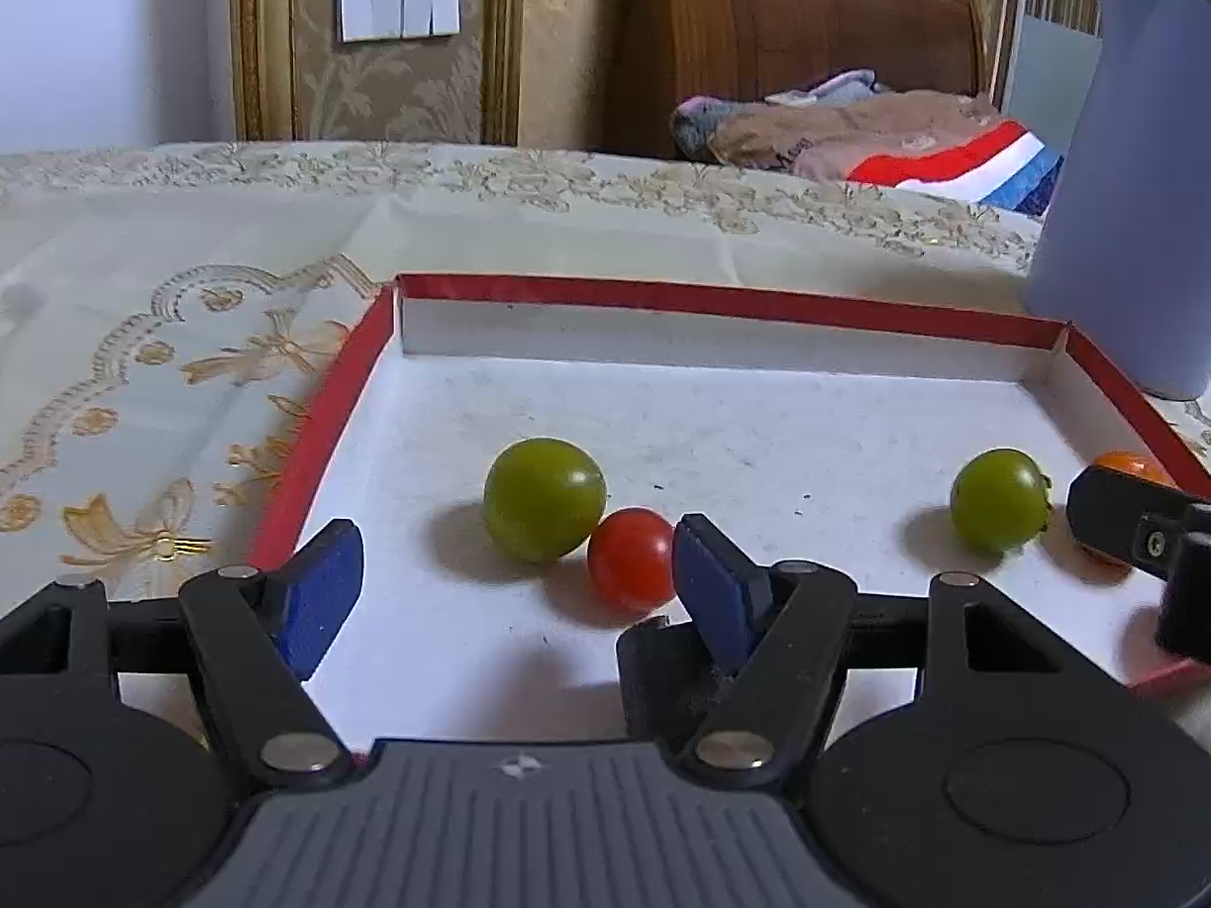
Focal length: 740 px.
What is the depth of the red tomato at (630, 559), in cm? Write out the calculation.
True size ~ 2.8 cm
Opposite edges: (629, 508), (631, 611)
Size in pixels = sqrt((631 - 629)**2 + (611 - 508)**2) = 103 px
Depth = focal length * true size / size in pixels = 740 * 2.8 / 103 = 20.1 cm
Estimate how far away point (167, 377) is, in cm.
28.2
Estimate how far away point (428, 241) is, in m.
0.405
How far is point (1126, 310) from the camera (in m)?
0.311
